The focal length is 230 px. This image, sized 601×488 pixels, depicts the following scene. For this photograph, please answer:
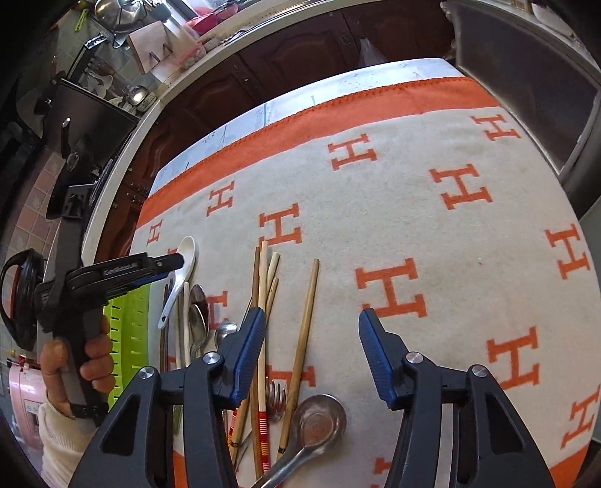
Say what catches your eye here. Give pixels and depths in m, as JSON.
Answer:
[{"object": "steel ladle-like spoon", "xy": [319, 420], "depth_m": 0.141}]

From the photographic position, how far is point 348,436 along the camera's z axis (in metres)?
0.13

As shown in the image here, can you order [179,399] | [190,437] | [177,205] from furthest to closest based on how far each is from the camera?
[177,205] > [179,399] > [190,437]

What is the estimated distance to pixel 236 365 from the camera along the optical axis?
74 mm

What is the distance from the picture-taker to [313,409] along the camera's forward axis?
0.14 metres

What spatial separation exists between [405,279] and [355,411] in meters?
0.10

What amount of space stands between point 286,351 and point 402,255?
0.393 ft

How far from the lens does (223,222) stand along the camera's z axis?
261 millimetres

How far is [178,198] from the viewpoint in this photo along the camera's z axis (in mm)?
339

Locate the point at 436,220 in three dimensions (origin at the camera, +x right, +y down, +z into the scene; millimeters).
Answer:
(99, -29, 162)

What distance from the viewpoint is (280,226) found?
0.727 feet

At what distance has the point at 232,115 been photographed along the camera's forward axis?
0.74 metres

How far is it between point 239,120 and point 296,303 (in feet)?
1.19

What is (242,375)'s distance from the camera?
7.4cm

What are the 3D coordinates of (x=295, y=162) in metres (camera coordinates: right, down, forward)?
(-0.018, -0.108, 0.246)

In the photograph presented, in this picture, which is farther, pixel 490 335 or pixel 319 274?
pixel 319 274

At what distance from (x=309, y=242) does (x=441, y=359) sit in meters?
0.14

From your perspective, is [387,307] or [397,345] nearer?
[397,345]
